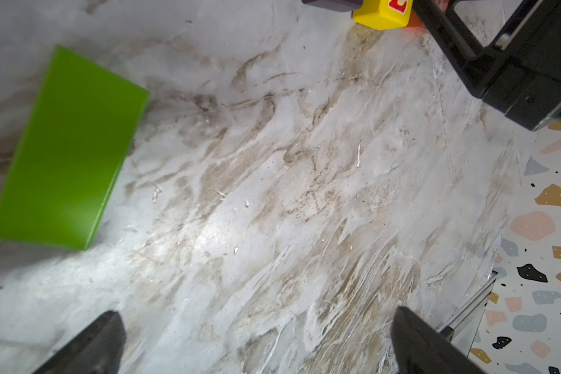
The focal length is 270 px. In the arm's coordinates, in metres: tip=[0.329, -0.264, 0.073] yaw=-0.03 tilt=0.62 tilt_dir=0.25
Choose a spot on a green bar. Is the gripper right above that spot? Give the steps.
Green bar: at (72, 153)
Where the gripper would land: (194, 242)
Offset right in the image ≈ -0.044 m
Offset up in the image ≈ 0.056 m
Image right, in the arm's axes = (cos(yaw), sin(yaw)) = (cos(-0.03), sin(-0.03)) = (1.000, -0.030)
Image up, in the arm's axes = (-sin(yaw), cos(yaw)) = (0.030, 1.000)
Move = offset right · image right + offset up · image up = -0.044 · (1.000, -0.030) + 0.056 · (0.030, 1.000) = (-0.042, 0.057) m
New position = tip + move = (0.329, -0.264) + (-0.042, 0.057) = (0.287, -0.207) m
Distance to move = √((-0.042)² + 0.057²) = 0.071 m
Lined up (within 0.02 m)? 0.071 ≥ 0.02, so no
